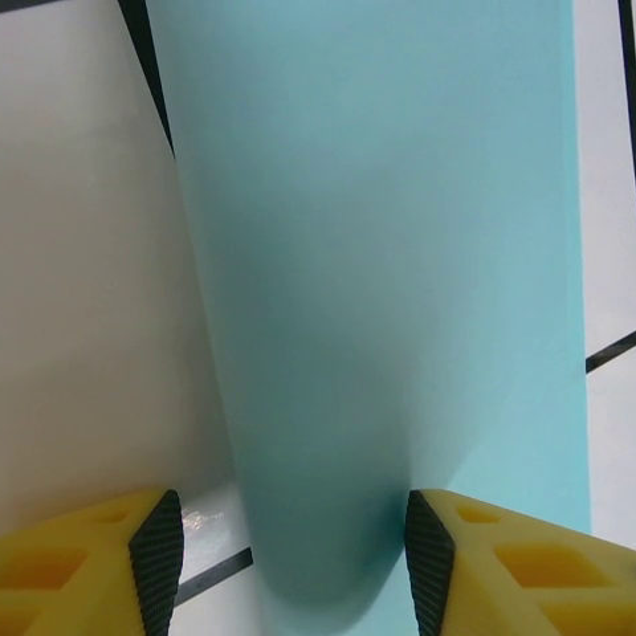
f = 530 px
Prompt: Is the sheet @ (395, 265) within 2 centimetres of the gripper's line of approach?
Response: no

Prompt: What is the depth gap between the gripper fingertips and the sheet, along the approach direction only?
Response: 2.5 centimetres

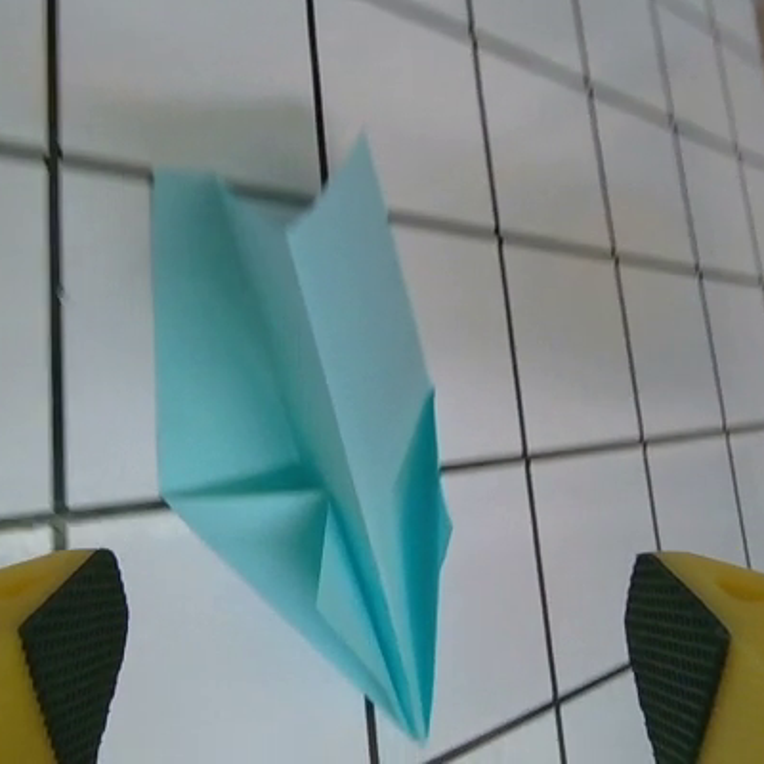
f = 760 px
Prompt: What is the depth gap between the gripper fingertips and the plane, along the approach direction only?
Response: 13.3 centimetres

